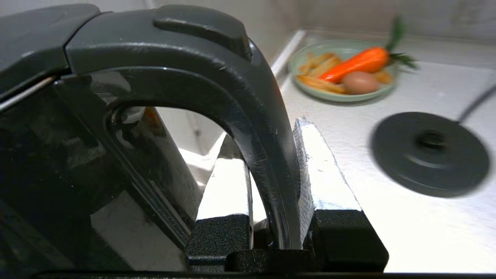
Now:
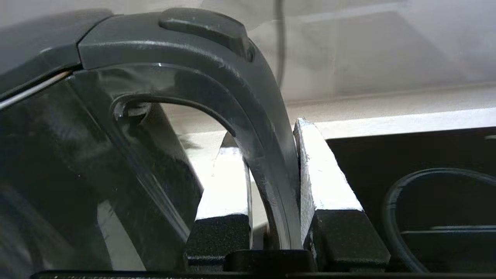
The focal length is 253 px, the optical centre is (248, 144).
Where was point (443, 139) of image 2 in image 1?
out of view
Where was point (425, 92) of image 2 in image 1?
out of view
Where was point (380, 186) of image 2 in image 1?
out of view
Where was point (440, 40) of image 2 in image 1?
out of view
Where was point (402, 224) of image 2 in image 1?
out of view
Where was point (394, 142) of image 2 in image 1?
out of view
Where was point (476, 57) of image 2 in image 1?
out of view
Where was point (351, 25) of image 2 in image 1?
out of view
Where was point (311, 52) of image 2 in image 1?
out of view
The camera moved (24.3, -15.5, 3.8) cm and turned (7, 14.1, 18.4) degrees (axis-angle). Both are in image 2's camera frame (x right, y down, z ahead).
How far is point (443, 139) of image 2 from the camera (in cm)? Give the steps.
Same point in image 1: out of view, so can't triangulate
Depth by eye ≈ 41.8 cm
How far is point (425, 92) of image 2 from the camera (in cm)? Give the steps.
Same point in image 1: out of view, so can't triangulate
Depth by eye ≈ 45.3 cm
